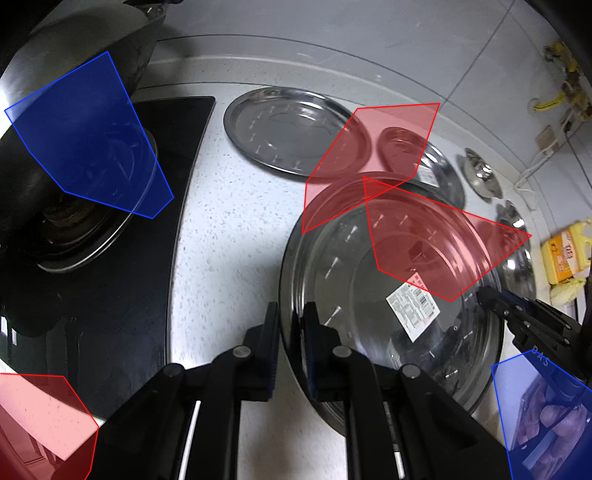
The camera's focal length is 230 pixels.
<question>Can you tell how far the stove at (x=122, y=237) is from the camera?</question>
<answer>16.7 cm</answer>
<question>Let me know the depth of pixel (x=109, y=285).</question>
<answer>14.8 cm</answer>
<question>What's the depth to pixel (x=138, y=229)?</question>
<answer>17.4 cm</answer>
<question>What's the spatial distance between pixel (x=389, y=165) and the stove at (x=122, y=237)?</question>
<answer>32.5 cm</answer>
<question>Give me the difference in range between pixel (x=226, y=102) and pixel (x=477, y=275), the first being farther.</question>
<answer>10.5 cm</answer>
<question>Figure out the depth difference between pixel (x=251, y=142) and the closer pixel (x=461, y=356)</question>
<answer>10.9 cm</answer>
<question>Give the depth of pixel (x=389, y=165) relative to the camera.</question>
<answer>27.5 cm</answer>
